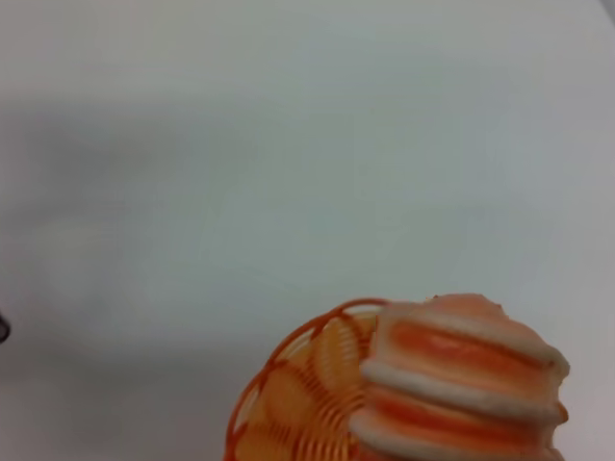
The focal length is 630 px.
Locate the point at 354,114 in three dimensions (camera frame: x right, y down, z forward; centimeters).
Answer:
(3.0, -7.3, 39.9)

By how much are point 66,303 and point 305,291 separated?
0.119 meters

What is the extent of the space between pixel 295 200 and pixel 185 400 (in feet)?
0.414

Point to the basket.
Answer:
[300,409]

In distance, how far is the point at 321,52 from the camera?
1.388ft

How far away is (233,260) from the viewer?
33.7 cm

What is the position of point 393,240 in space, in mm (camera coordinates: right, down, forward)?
(49, 6, 356)

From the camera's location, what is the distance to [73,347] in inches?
12.00

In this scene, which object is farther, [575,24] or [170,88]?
[575,24]

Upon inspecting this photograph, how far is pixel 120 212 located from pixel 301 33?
0.179 metres

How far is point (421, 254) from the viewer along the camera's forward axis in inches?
13.92

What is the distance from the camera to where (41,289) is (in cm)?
31.6

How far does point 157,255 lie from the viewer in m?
0.333

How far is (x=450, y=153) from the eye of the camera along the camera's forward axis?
1.290 ft

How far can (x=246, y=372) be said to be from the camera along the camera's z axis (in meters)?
0.307

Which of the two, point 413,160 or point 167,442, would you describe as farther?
point 413,160

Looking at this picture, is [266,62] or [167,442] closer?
[167,442]

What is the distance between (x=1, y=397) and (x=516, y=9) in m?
0.420
